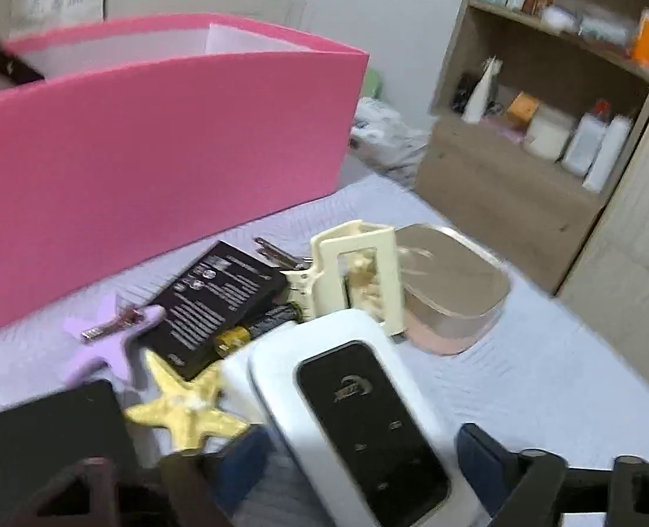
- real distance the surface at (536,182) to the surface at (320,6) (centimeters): 117.9
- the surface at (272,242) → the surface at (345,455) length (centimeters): 15.8
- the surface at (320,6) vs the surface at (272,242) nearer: surface at (272,242)
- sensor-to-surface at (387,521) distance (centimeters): 13.0
